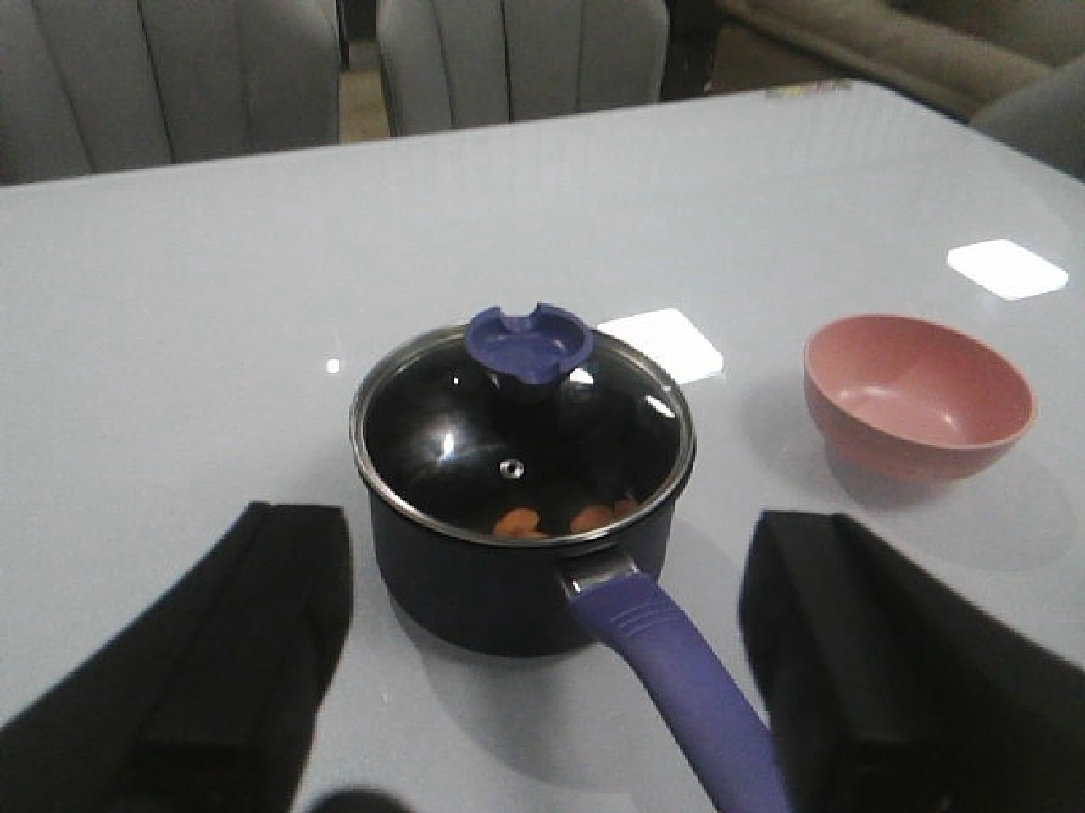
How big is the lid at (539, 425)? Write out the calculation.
Actual size ≈ 16.6 cm
Edges: (351, 425), (690, 425)
Size in the image = 690 - 351 = 339 px
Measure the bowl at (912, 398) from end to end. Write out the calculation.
Actual size ≈ 13.1 cm
Edges: (806, 398), (1034, 398)
Size in the image = 1034 - 806 = 228 px
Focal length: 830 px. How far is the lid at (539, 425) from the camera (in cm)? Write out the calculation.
Distance = focal length × actual size / size in the image = 830 × 16.6 / 339 = 40.6 cm
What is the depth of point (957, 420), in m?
0.529
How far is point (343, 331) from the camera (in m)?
0.623
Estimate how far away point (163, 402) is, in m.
0.550
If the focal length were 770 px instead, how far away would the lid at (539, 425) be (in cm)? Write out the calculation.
Distance = focal length × actual size / size in the image = 770 × 16.6 / 339 = 37.7 cm
